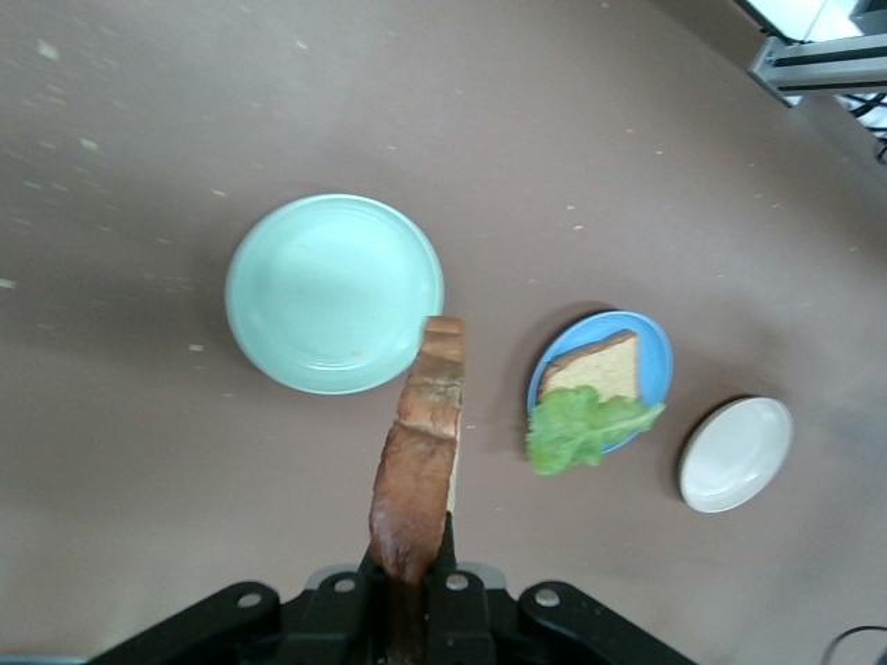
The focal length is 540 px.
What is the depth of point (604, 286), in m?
0.630
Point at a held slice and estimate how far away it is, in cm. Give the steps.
Pixel: (423, 444)
Edges: (374, 483), (449, 495)
Span in the image = √((449 − 374)² + (495 − 483)²) = 76 px
True span ≈ 1.8 cm
Depth = focal length × true span / span in the image = 540 × 1.8 / 76 = 12.8 cm
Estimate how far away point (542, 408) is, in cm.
62.5
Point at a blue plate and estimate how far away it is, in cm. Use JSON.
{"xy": [654, 365], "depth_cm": 68.0}
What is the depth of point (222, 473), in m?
0.560
